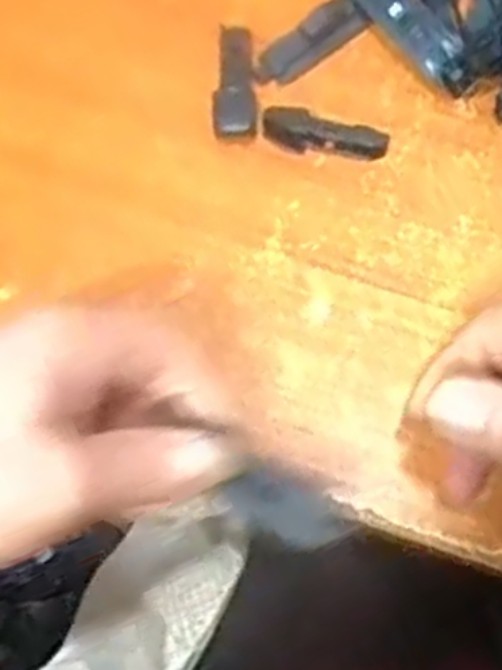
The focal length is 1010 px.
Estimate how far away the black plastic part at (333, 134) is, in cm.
40.9
